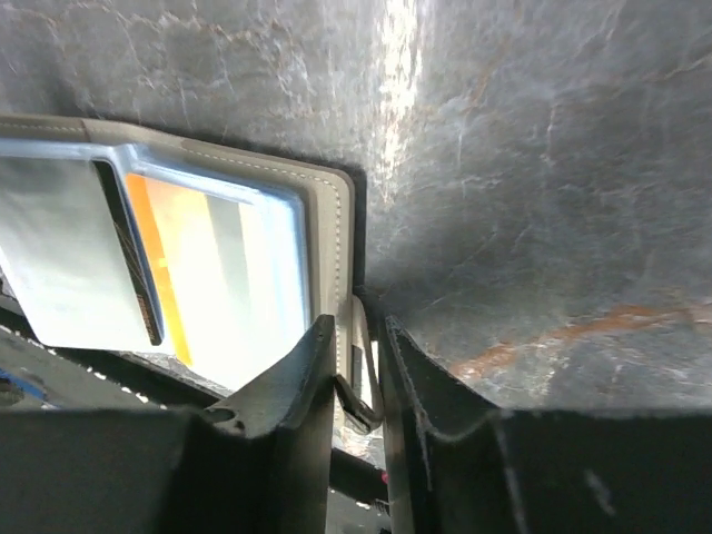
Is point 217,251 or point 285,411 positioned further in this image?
point 217,251

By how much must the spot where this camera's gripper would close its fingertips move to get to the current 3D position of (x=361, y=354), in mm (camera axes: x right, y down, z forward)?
(1, 13, 18)

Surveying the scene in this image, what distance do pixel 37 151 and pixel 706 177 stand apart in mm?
188

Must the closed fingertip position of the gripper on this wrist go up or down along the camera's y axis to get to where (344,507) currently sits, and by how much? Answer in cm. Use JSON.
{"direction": "down", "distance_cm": 9.9}

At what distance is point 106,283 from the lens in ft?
0.615

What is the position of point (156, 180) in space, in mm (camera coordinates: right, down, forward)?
(-63, -27, 152)

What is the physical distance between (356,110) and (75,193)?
0.350 feet

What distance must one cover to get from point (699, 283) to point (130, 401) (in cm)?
28.2

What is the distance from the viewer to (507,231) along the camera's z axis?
12.1 centimetres

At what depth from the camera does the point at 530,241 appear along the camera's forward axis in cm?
11.9

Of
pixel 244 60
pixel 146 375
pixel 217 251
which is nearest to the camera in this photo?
pixel 244 60

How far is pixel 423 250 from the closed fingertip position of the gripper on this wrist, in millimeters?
32

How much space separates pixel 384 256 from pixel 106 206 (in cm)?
10.0

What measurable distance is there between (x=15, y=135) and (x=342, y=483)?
7.68 inches

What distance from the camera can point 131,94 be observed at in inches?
6.09

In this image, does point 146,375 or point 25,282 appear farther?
point 146,375

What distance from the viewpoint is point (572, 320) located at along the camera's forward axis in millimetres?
125

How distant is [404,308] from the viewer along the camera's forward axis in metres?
0.149

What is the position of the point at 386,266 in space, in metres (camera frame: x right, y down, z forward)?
(0.009, 0.000, 0.144)

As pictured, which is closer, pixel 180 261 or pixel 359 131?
pixel 359 131

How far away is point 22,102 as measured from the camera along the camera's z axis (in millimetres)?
183

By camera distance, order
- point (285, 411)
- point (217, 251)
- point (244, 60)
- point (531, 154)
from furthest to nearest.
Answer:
point (217, 251)
point (244, 60)
point (531, 154)
point (285, 411)

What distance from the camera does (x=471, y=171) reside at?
11.7 centimetres

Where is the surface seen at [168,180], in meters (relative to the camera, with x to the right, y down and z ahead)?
(-0.058, -0.027, 0.149)

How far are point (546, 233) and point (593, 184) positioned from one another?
16 mm

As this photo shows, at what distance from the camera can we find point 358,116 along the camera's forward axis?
12.3 centimetres

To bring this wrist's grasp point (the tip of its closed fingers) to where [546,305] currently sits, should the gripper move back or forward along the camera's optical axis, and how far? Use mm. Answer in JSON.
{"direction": "back", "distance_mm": 23}
